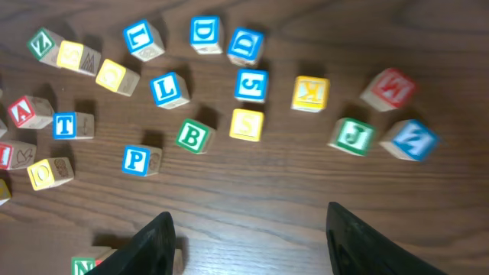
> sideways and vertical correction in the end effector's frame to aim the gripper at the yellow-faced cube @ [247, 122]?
right by 0.4 cm, then down by 2.2 cm
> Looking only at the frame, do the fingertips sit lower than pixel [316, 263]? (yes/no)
no
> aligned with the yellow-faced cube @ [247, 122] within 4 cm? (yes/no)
yes
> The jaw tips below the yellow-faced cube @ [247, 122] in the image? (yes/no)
yes
